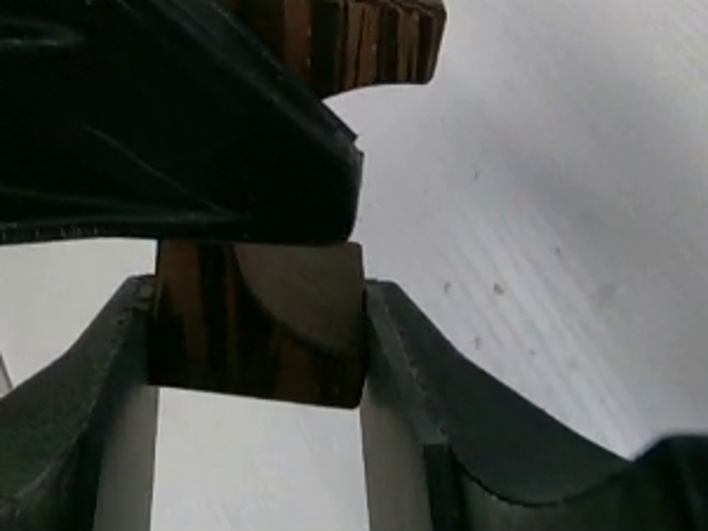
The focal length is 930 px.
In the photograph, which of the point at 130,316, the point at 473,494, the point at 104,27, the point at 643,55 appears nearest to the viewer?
the point at 473,494

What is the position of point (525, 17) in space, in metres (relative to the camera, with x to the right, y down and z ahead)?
(0.050, -0.072, 0.266)

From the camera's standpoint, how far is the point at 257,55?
0.106 meters

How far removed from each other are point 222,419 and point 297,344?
183 mm

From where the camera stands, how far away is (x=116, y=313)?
125 mm

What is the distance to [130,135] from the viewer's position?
10.4 cm

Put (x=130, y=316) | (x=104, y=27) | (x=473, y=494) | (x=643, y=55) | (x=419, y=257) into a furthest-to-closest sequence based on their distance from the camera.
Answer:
(x=419, y=257), (x=643, y=55), (x=130, y=316), (x=104, y=27), (x=473, y=494)

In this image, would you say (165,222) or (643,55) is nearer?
(165,222)

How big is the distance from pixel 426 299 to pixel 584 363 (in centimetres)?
4.8

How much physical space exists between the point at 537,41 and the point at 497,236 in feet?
0.187

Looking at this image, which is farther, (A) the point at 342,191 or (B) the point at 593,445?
(A) the point at 342,191

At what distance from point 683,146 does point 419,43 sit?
0.497 ft

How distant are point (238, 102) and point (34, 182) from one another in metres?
0.026

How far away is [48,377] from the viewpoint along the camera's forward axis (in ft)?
0.331

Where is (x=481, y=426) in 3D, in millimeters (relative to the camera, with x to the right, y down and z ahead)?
(12, 15, 89)

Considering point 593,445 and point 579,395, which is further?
point 579,395

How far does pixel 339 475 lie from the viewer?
0.940 ft

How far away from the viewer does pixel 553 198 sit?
259 millimetres

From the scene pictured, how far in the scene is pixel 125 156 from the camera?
0.347 feet

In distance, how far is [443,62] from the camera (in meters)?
0.279

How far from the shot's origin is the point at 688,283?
242mm

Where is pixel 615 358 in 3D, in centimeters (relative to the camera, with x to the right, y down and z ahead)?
(6.7, 2.4, 25.0)

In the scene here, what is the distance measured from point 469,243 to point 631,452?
7.0cm
